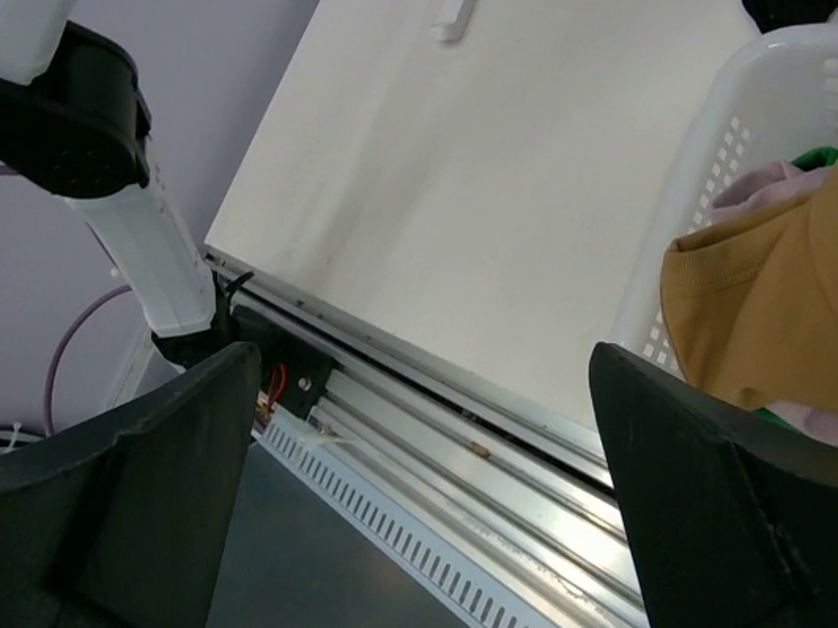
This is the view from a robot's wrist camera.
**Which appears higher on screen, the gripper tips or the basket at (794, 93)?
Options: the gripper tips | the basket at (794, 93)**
the basket at (794, 93)

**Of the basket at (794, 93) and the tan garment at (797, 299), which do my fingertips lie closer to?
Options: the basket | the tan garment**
the tan garment

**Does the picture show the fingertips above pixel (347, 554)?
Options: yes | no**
yes

